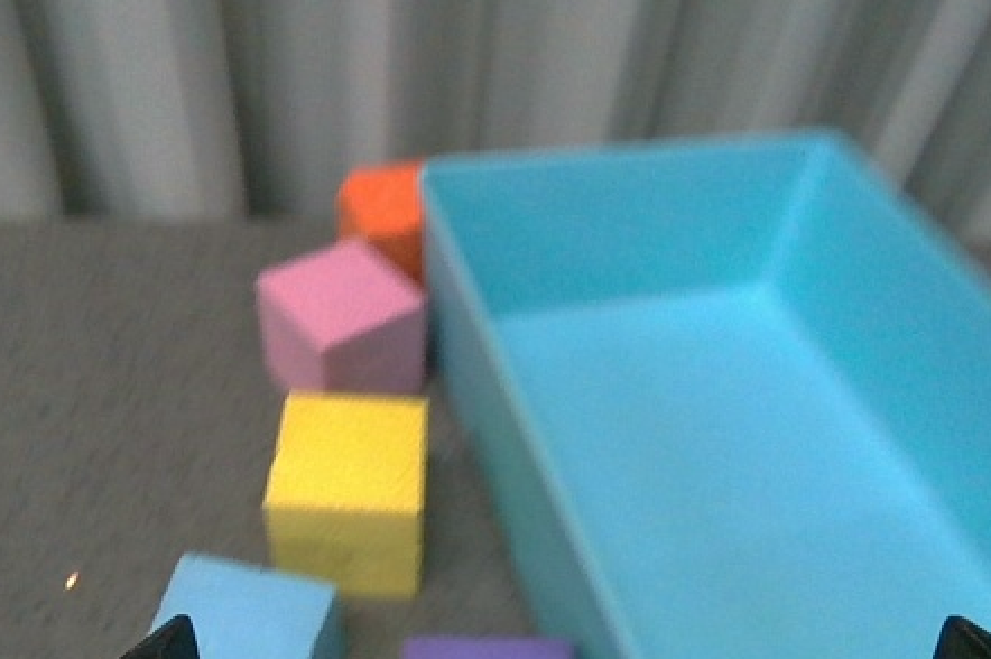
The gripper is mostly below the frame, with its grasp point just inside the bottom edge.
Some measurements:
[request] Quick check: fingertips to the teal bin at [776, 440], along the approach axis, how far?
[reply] 32.0cm
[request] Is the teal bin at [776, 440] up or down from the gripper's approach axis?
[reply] down
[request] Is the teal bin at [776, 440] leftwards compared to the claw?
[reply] no
